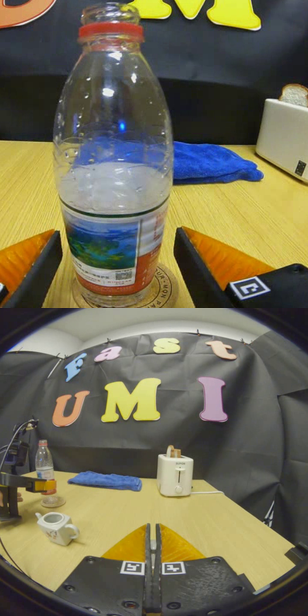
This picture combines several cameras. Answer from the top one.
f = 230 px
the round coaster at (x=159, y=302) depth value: 133 mm.
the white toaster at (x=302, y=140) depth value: 347 mm.
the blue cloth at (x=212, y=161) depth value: 373 mm.
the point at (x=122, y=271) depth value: 106 mm.
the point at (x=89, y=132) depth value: 88 mm.
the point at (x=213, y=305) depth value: 76 mm.
